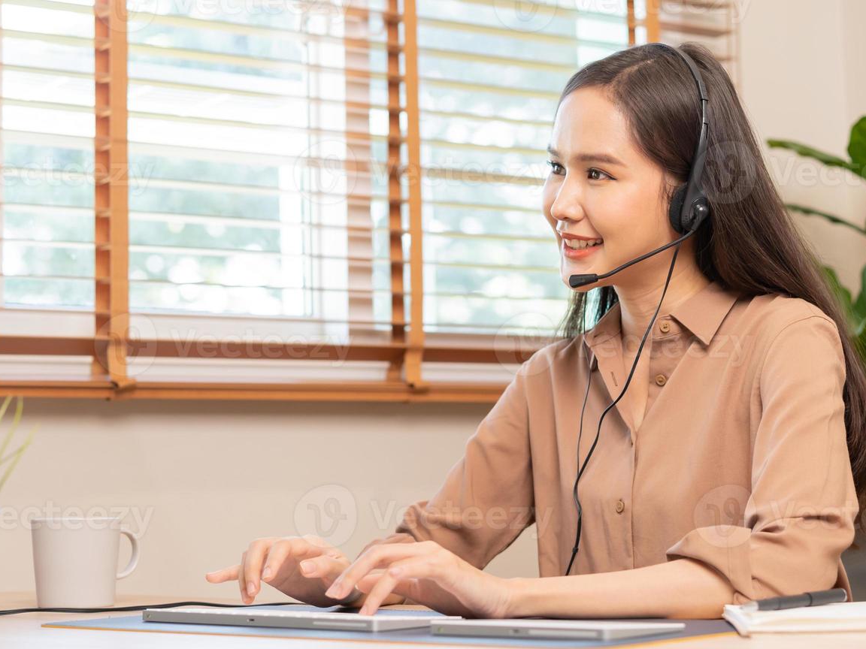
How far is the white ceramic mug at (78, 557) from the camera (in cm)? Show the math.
Opposite edges: (33, 562), (138, 562)
Actual span ~ 12.0 cm
Span in pixels = 138 - 33 = 105 px
Focal length ~ 1130 px
Depth = focal length * actual span / span in pixels = 1130 * 12.0 / 105 = 129.1 cm
